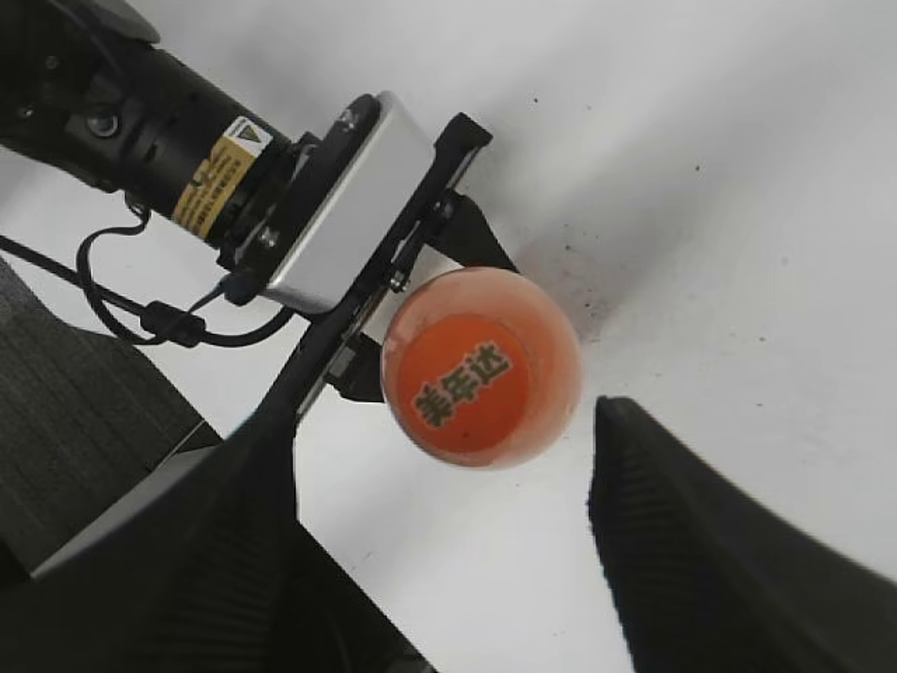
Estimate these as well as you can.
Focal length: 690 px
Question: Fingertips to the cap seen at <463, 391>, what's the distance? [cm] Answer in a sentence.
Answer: From the fingertips, the distance to the cap seen at <463, 391> comes to 2.7 centimetres.

